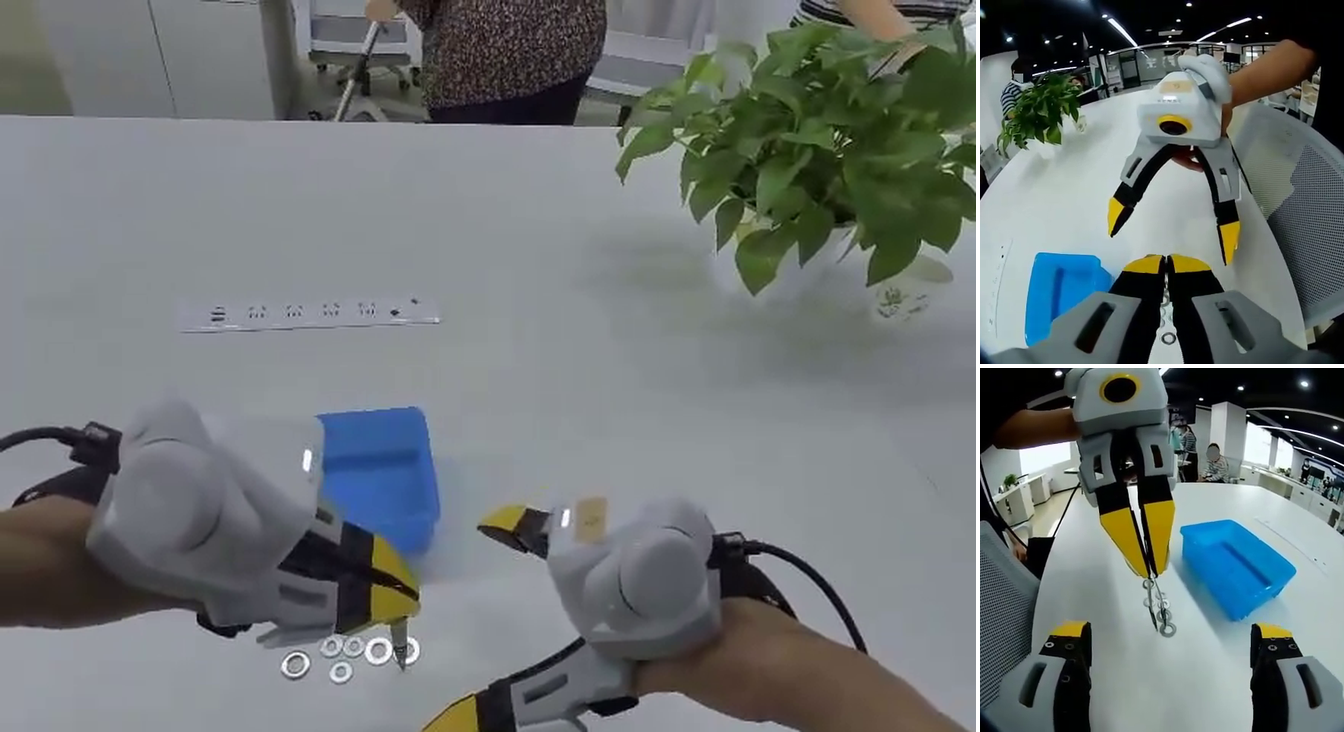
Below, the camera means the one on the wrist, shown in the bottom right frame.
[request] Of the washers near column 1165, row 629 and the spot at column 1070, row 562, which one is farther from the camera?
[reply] spot at column 1070, row 562
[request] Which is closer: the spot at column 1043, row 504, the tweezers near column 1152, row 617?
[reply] tweezers near column 1152, row 617
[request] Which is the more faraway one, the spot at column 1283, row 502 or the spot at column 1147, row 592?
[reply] spot at column 1283, row 502
